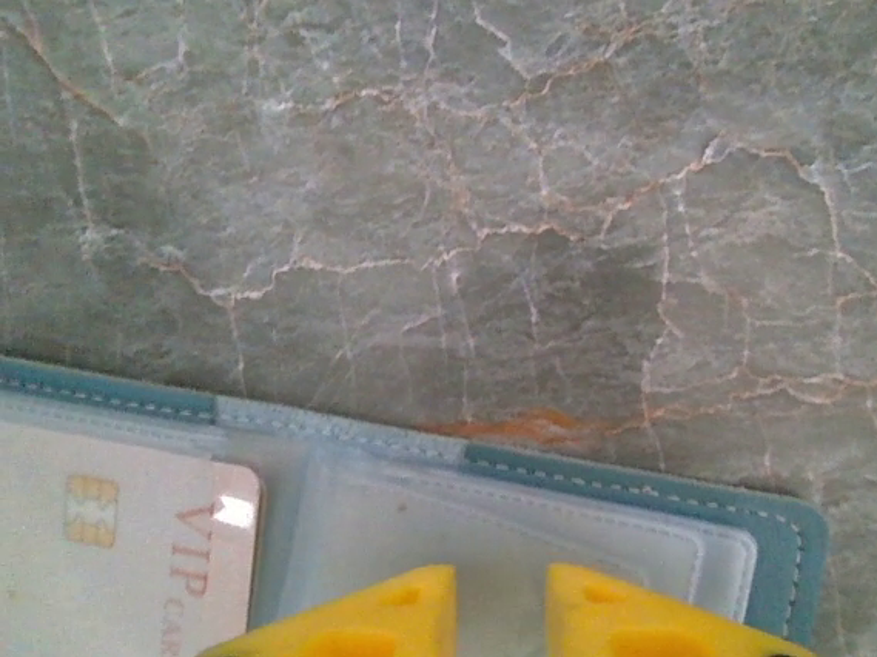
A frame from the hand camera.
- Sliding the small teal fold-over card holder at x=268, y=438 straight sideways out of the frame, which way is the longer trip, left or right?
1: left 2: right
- 2
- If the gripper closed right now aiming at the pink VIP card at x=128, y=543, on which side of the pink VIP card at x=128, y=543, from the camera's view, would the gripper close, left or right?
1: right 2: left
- 1
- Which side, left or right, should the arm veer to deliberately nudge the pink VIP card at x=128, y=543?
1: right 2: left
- 2
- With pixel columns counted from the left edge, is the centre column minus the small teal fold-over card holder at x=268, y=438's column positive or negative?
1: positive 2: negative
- 1
